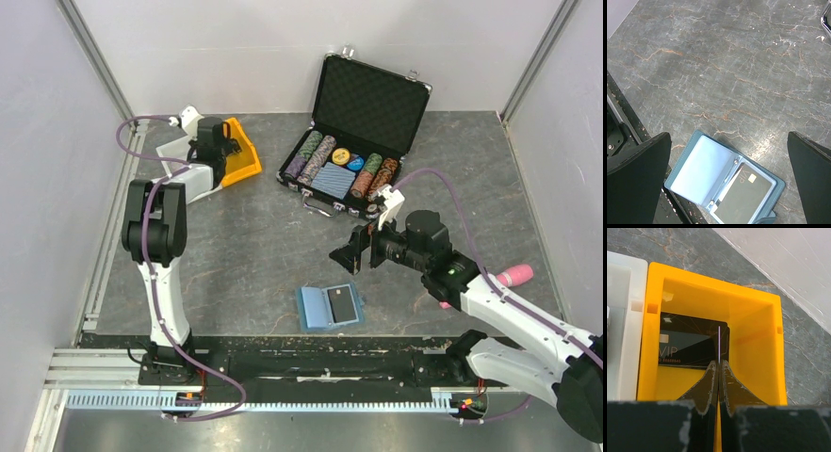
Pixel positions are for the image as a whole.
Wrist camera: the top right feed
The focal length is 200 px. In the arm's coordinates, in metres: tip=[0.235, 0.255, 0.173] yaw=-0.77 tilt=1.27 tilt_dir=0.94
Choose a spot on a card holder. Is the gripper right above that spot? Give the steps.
Card holder: at (697, 170)
Going straight down, the gripper lands at: (776, 160)
Gap right in the image ≈ -0.111 m
Gap up in the image ≈ -0.013 m
Image right, in the arm's axes = (cos(yaw), sin(yaw)) = (cos(-0.77), sin(-0.77)) = (0.718, -0.696)
Image up, in the arm's axes = (-sin(yaw), cos(yaw)) = (0.696, 0.718)
Move = gap right × image right + gap up × image up = -0.111 × (0.718, -0.696) + (-0.013) × (0.696, 0.718) = (-0.089, 0.068) m
New position = tip + move = (0.235, 0.255) + (-0.089, 0.068) = (0.146, 0.323) m
Distance to move = √((-0.089)² + 0.068²) = 0.112 m
Lined up (within 0.02 m)? 0.112 ≥ 0.02, so no
